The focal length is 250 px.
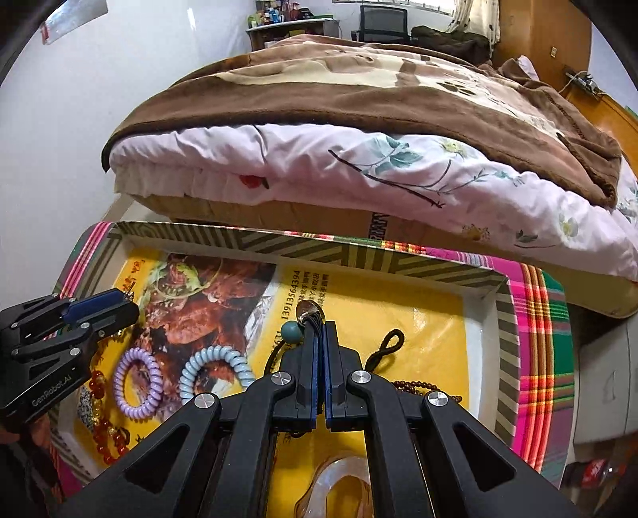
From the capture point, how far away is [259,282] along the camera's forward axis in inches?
6.58

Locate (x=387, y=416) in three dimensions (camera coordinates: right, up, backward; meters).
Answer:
(0.020, -0.043, -0.059)

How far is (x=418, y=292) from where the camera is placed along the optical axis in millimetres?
150

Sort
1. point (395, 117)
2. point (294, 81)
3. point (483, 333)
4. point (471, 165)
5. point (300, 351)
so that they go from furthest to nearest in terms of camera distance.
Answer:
point (294, 81) > point (395, 117) > point (471, 165) > point (483, 333) > point (300, 351)

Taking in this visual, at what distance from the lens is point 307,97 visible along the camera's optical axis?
1.464 ft

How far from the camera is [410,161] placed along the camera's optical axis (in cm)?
32.8

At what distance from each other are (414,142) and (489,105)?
49.3 centimetres

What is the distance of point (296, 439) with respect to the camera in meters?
0.112

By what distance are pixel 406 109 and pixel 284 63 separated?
435 millimetres

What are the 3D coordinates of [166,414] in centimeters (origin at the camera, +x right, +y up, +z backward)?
(-10.0, -9.7, -11.8)

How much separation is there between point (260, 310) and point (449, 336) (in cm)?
12.4

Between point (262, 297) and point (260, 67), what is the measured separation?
2.425 feet

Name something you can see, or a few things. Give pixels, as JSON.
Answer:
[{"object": "black cord necklace", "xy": [290, 332]}, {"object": "brown bead string", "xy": [423, 385]}, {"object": "purple spiral tie", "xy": [138, 383]}]

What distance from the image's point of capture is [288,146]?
1.213 ft

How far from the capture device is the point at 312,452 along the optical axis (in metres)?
0.107

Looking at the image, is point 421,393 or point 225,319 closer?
point 421,393

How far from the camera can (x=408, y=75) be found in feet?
1.921

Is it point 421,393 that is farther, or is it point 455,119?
point 455,119
